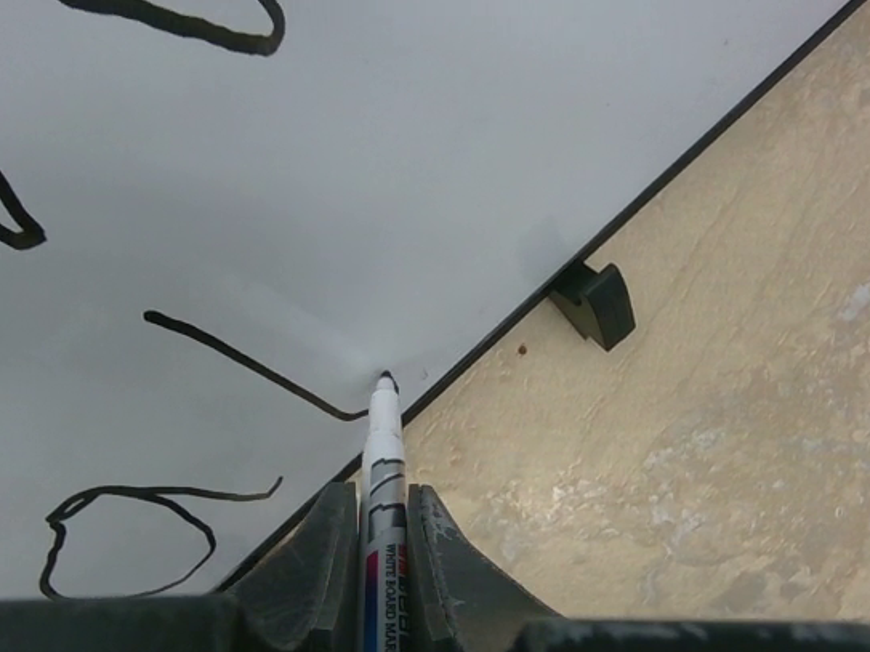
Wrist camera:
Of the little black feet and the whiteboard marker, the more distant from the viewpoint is the little black feet.
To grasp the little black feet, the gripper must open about 3 cm.
